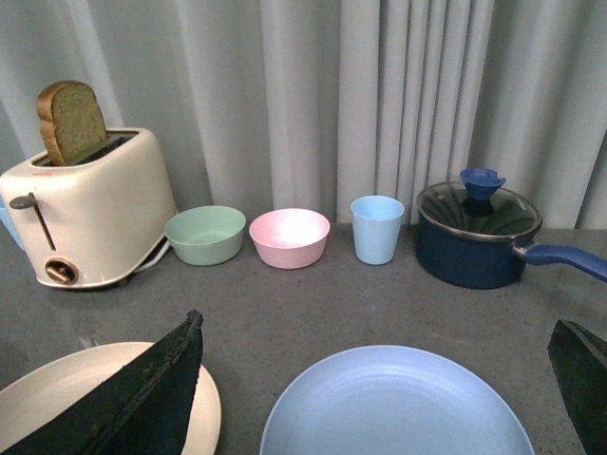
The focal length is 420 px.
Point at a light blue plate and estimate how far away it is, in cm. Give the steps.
Position in the image: (400, 423)
Opposite edges: (269, 415), (515, 415)
Span in pixels = 515 - 269 = 246 px
Actual span ~ 21.2 cm
Depth = focal length * actual span / span in pixels = 420 * 21.2 / 246 = 36.2 cm
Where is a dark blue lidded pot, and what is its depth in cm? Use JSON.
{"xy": [477, 233], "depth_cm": 52.0}
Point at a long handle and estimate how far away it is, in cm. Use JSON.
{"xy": [596, 271], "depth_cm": 45.1}
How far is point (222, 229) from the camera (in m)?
0.672
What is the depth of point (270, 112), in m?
0.616
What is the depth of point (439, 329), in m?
0.496
